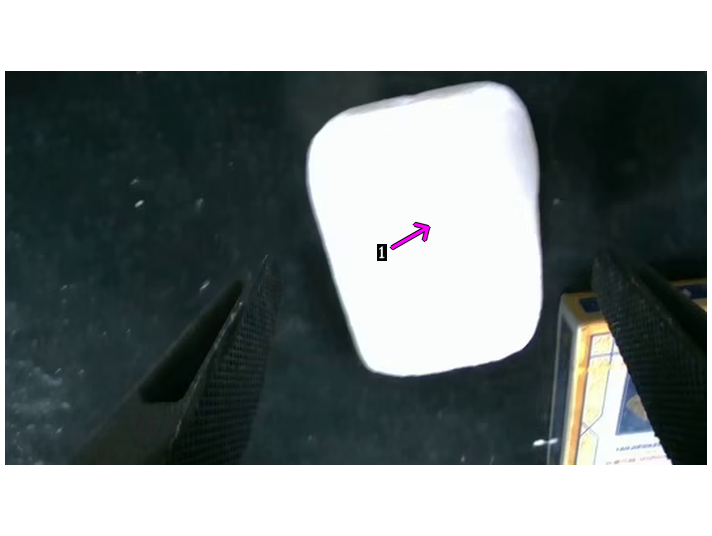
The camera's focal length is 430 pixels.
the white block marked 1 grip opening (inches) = 2.3
